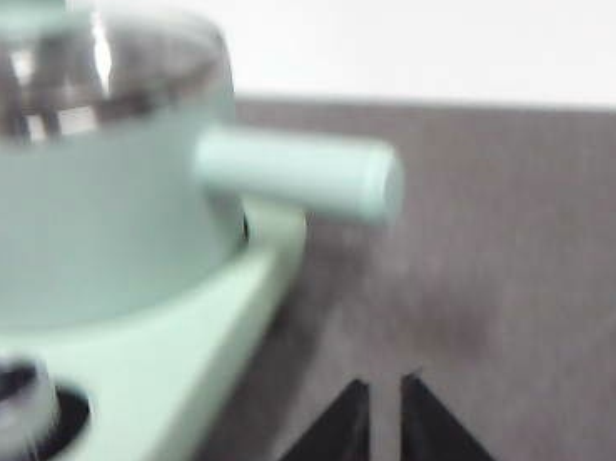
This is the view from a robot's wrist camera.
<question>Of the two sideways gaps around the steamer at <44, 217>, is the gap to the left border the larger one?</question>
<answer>no</answer>
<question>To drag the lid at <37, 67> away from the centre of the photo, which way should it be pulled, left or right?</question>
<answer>left</answer>
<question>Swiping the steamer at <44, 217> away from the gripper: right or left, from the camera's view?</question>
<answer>left</answer>
